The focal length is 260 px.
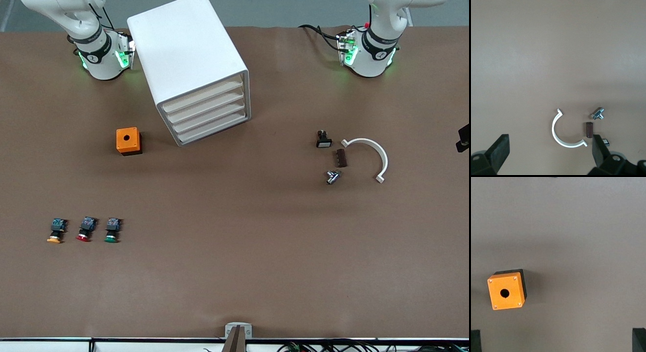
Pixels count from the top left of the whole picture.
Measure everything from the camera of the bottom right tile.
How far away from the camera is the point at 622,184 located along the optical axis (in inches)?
23.44

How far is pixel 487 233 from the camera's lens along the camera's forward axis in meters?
0.653

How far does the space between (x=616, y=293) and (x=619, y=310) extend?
48 mm

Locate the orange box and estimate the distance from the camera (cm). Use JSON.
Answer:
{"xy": [507, 289], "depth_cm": 62.0}

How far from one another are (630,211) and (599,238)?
100 mm

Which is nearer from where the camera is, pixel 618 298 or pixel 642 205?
pixel 642 205

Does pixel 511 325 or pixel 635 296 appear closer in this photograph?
pixel 635 296

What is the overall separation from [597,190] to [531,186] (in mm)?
160

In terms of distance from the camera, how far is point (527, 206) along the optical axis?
627 mm

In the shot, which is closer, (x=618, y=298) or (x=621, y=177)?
(x=621, y=177)

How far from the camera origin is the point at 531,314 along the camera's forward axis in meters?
0.699

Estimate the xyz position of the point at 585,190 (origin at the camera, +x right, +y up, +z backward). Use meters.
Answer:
(0.064, 0.178, -0.607)

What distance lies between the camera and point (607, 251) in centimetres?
64.0

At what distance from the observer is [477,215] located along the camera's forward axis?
0.644 m

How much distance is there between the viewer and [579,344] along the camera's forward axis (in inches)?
28.01

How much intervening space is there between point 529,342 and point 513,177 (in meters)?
0.433

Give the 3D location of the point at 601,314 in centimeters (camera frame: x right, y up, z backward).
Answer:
(11.2, -13.0, -68.4)

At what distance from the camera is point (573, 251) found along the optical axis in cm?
64.7
